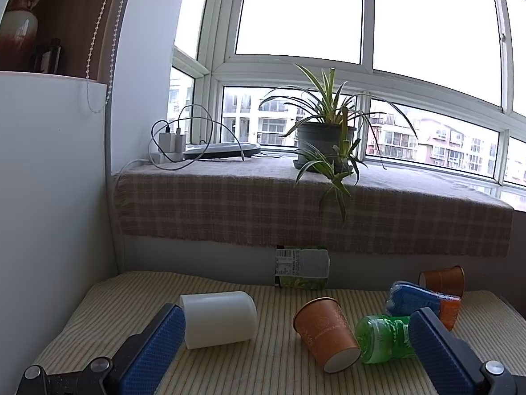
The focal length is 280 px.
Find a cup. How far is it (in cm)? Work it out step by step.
Pixel: (321, 326)
Opposite edges: (306, 345), (348, 324)
Size in the image = √((348 − 306)² + (345 − 324)²) = 47 px
Physical size ≈ 6.0 cm
Depth = focal length × physical size ÷ size in the image = 280 × 6.0 ÷ 47 = 35.7 cm
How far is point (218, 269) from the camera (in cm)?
53.0
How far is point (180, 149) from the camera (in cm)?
67.1
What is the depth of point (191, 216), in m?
0.495
